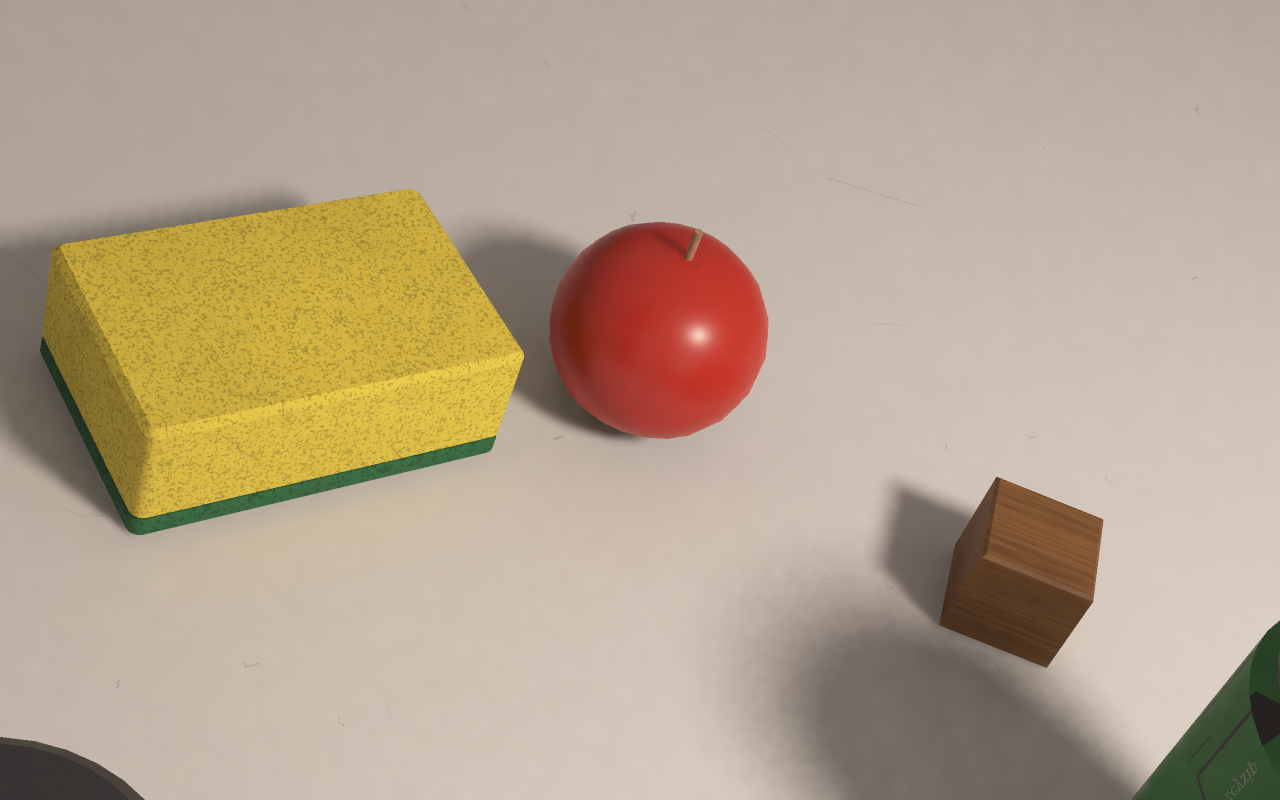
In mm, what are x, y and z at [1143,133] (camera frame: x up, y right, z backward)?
(104, 197, -822)

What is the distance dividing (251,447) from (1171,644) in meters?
0.281

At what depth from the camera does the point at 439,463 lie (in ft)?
1.962

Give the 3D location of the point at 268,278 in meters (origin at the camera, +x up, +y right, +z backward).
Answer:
(0.033, -0.101, -0.572)

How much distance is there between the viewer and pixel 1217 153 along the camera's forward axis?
82.7 centimetres

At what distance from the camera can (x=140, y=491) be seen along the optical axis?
1.769ft

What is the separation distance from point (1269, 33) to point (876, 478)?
0.372 m

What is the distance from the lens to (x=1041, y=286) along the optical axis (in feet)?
2.415

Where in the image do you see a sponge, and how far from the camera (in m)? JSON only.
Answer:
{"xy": [274, 355], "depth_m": 0.554}

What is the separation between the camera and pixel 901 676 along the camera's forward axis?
1.949ft

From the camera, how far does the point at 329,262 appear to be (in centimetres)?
58.3

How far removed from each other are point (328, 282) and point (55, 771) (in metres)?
0.238

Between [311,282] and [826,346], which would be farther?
[826,346]

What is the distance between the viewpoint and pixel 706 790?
0.548 metres

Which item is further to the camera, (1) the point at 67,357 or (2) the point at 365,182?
(2) the point at 365,182

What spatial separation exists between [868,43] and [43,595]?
16.21 inches

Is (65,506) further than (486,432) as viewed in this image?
No

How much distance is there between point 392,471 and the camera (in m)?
0.589
